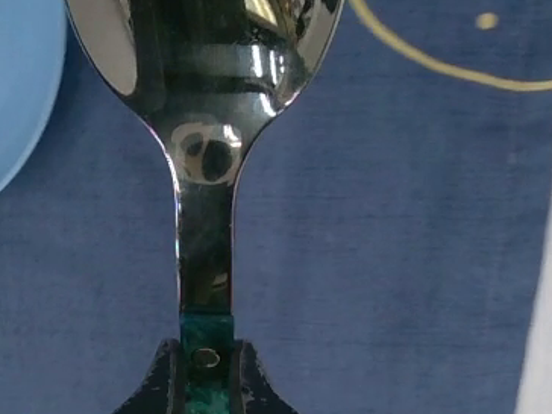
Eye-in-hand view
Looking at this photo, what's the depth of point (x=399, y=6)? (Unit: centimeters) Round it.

The camera sees point (x=399, y=6) at a depth of 26 centimeters.

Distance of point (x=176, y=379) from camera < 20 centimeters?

yes

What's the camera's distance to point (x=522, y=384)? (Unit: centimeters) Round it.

Point (x=522, y=384) has a depth from the camera of 29 centimeters.

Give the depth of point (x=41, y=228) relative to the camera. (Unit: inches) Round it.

Seen from the camera, point (x=41, y=228) lies at a depth of 11 inches.

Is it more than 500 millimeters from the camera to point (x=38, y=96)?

no

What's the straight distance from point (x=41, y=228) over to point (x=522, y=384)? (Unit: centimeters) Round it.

Measured in 3D, the distance from point (x=41, y=228) to point (x=522, y=384) is 25 centimeters.

